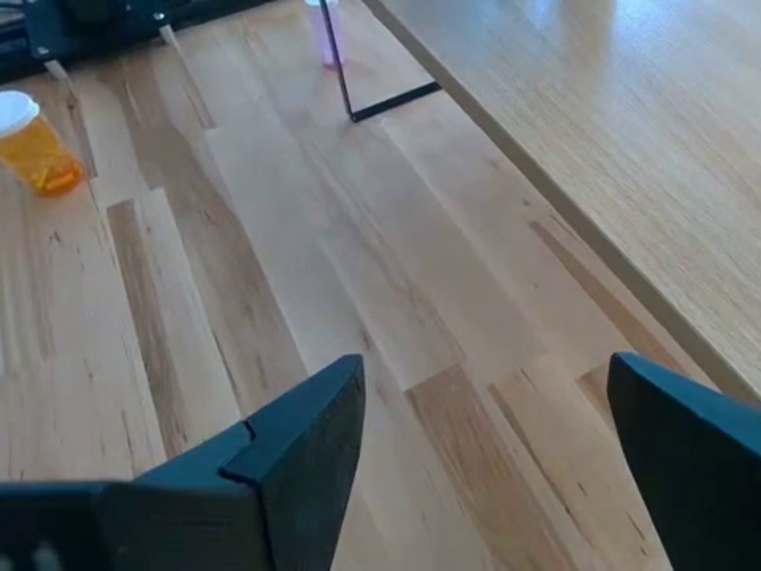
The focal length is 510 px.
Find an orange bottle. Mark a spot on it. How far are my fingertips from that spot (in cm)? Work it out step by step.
Where the fingertips would meet: at (496, 374), depth ≈ 10.9 cm
Orange bottle: at (3, 121), depth ≈ 35.3 cm
Forward = object depth − fingertip depth = 35.3 − 10.9 = 24.4 cm
Right of the fingertips ≈ -31.9 cm
Down from the fingertips ≈ -13.4 cm
Total distance = √(forward² + right² + down²) = √(24.4² + (-31.9)² + (-13.4)²) = 42.3 cm
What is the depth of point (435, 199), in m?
0.38
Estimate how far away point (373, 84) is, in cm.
46.4
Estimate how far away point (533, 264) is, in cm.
34.7
